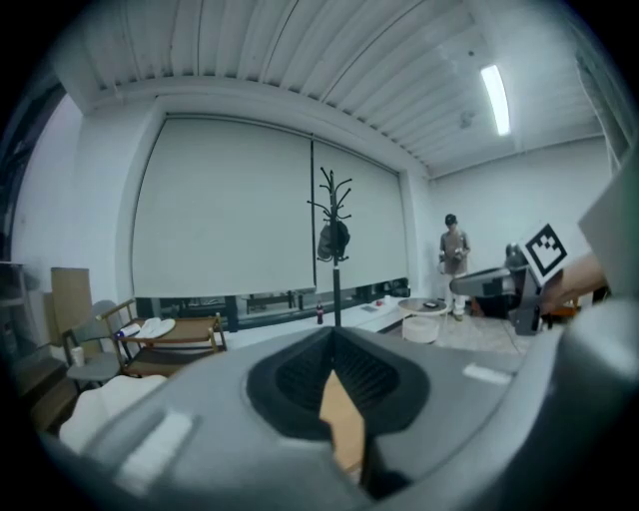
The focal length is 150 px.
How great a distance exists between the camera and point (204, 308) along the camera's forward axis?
1.103 metres

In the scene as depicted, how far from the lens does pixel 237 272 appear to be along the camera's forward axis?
1.132m

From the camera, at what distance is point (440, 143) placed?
65.94 inches

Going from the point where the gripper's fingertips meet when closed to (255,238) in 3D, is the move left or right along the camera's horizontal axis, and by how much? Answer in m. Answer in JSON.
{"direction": "left", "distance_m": 0.593}

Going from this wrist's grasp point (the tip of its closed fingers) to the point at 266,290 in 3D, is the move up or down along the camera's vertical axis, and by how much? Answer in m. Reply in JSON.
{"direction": "down", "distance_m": 0.296}

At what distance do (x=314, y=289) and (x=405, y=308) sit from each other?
990 millimetres

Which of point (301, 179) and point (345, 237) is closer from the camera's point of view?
point (345, 237)

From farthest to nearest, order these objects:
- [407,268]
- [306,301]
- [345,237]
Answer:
[407,268], [306,301], [345,237]

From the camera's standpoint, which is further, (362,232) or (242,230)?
(362,232)

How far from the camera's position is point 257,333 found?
1.167m

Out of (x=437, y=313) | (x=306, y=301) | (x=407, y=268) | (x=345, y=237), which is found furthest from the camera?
(x=407, y=268)

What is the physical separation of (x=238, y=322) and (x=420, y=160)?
3593 millimetres

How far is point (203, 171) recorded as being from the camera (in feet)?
3.222

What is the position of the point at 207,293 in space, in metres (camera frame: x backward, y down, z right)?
(-1.005, 0.344, -0.935)

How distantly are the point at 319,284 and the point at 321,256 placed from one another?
480 millimetres

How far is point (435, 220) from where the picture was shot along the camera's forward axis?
2.525 metres

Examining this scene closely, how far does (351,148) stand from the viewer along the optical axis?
1.746 m

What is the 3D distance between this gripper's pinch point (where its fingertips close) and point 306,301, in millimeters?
1644

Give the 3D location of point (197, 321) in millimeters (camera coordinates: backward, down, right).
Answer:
(-686, 421, -750)

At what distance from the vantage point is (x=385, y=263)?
1.990 m

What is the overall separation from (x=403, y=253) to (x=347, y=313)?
134.7 centimetres

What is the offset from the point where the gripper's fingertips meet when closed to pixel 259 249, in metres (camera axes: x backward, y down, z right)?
(-1.116, -0.072, -0.562)

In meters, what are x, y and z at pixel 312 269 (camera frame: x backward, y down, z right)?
(-1.466, 0.186, -0.116)

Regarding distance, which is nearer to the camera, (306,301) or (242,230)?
(242,230)

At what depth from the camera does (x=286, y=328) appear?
129.0cm

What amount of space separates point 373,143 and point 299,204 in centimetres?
131.8

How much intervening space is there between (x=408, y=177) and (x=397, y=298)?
1.934 m
